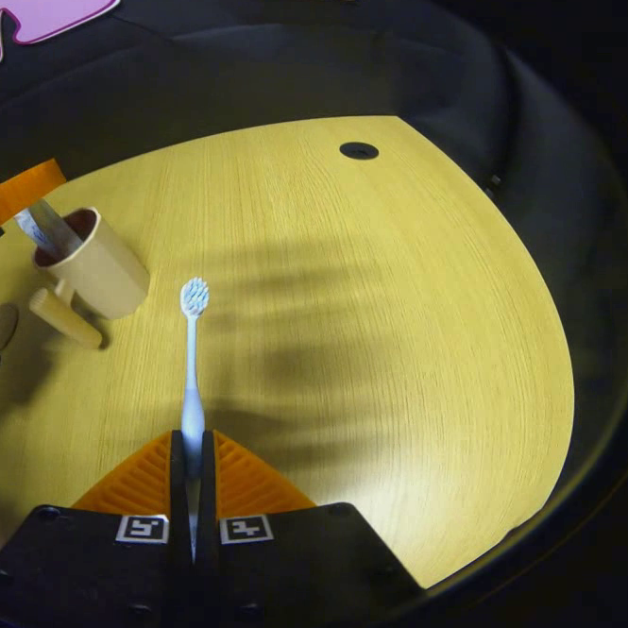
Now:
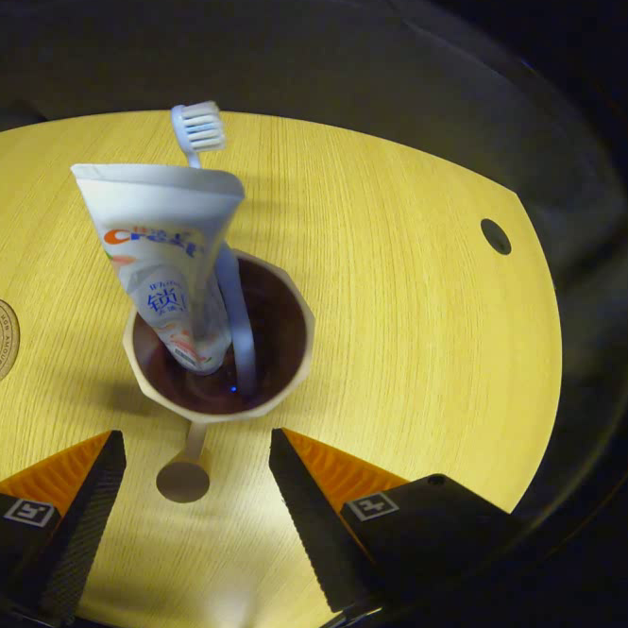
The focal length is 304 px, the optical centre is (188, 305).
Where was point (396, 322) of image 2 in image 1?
[243, 233]
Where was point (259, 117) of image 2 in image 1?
[156, 153]
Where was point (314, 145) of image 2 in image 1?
[190, 156]
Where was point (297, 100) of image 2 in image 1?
[168, 131]
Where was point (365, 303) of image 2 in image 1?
[216, 229]
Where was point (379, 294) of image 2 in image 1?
[227, 221]
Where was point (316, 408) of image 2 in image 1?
hidden
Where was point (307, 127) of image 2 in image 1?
[187, 146]
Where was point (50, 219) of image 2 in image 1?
hidden
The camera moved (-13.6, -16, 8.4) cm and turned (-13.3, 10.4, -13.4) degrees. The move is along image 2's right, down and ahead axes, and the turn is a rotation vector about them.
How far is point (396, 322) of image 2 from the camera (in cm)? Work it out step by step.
Same point in image 1: (243, 233)
Lens distortion: too large to triangulate
Depth ≈ 20.2 cm
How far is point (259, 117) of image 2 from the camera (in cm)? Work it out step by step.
Same point in image 1: (156, 153)
Lens distortion: too large to triangulate
Depth ≈ 29.7 cm
